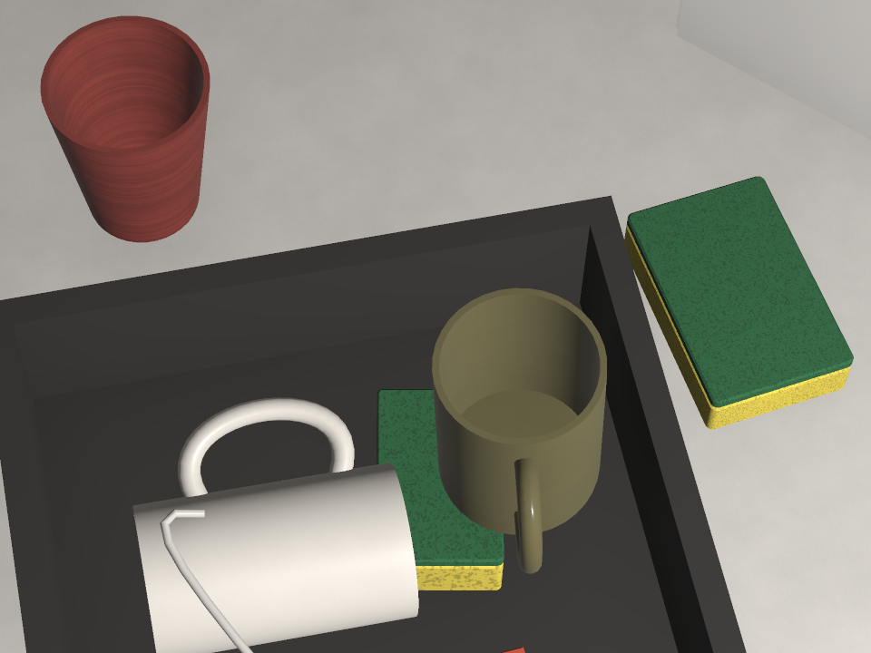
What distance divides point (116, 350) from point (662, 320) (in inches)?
10.49

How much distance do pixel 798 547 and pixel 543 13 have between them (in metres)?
0.333

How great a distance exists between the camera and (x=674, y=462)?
3.504 feet

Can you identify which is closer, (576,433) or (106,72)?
(576,433)

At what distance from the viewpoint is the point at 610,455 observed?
115.0 cm

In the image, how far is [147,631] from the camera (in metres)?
1.101

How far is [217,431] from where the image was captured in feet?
3.416

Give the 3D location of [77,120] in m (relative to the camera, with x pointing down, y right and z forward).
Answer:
(-0.102, -0.177, 1.186)

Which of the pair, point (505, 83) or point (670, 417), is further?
point (505, 83)

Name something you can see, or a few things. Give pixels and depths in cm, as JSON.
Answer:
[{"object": "mug", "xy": [519, 392], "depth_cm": 111.9}]

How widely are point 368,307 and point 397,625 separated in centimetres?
15.5

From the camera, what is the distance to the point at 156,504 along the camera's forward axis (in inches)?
40.58

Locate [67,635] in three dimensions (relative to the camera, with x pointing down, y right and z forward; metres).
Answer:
(0.141, -0.168, 1.098)

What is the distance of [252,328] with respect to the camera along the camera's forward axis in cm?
114.8

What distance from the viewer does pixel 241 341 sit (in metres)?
1.156

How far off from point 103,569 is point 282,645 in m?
0.092

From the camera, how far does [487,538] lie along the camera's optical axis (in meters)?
1.089

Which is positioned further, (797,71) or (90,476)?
(797,71)
